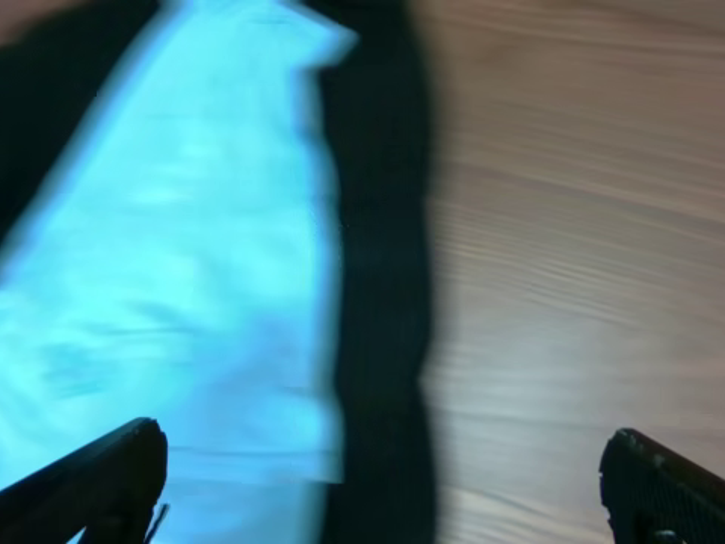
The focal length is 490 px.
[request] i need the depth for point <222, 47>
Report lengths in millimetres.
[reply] 339 mm.
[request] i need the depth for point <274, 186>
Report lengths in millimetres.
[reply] 316 mm.
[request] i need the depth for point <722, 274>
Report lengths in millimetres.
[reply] 319 mm.
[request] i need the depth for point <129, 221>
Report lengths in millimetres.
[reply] 310 mm.
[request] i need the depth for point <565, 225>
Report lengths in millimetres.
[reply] 332 mm.
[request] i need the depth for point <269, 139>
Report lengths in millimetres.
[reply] 324 mm.
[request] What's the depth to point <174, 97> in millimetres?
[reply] 331 mm.
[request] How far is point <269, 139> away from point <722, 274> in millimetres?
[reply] 318 mm.
